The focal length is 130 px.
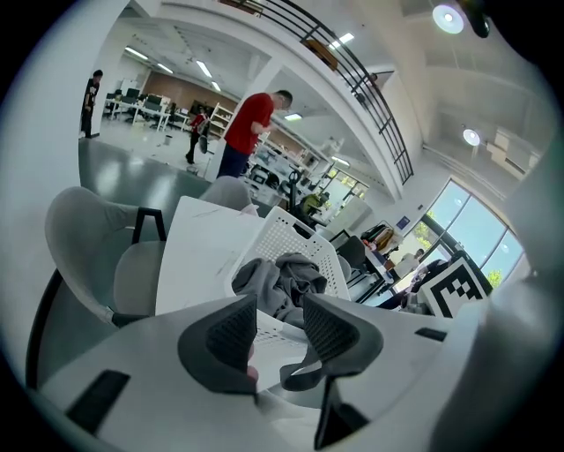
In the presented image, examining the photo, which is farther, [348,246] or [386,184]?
[386,184]

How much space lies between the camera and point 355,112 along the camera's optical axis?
1962mm

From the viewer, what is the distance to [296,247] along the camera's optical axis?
49.2 centimetres

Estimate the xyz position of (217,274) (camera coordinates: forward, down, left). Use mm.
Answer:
(381, 145, 199)

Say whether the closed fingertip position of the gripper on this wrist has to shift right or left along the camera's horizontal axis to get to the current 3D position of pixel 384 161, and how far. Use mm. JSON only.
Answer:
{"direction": "right", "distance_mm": 2811}

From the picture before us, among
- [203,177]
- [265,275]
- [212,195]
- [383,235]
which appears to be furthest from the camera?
[383,235]

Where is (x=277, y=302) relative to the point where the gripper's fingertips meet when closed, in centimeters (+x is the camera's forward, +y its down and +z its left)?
(11.9, 8.5, 1.6)

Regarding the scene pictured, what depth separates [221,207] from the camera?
649 mm

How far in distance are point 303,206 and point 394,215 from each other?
4.282 metres

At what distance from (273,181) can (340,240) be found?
1.933 m

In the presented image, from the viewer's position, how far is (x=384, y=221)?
13.925ft

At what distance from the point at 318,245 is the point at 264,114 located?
1351 millimetres

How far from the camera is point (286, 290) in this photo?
1.011 feet

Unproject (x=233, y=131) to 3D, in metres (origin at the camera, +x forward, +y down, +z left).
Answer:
(1.167, -0.990, 0.488)

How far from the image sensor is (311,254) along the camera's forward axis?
1.635 ft

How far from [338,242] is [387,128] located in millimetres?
3356

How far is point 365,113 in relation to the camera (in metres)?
1.990

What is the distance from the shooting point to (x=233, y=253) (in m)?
0.476

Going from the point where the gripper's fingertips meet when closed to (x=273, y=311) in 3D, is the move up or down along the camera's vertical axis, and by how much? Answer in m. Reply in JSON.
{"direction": "down", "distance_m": 0.093}

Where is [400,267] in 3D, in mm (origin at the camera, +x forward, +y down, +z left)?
(2847, 1100, -3251)

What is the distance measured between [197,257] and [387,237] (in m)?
5.021

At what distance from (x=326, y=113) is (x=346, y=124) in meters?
0.771

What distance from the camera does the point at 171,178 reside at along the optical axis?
1.935m

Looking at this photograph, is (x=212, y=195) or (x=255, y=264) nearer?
(x=255, y=264)

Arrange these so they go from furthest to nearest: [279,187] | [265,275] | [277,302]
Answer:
[279,187] → [265,275] → [277,302]

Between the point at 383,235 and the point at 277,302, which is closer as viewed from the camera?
the point at 277,302

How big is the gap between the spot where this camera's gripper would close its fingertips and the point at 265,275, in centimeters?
18.8
